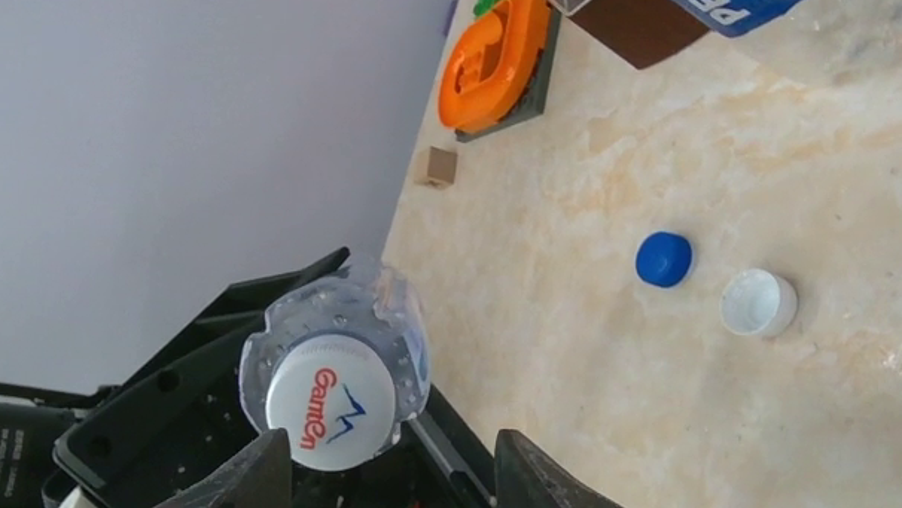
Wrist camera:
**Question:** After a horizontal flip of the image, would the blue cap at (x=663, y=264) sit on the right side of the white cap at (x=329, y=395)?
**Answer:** no

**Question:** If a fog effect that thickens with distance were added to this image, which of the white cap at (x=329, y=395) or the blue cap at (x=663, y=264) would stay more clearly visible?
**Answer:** the white cap

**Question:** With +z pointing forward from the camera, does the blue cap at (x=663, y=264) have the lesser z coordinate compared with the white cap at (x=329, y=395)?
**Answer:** no

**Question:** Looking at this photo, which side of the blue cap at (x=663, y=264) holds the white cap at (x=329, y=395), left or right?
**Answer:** left

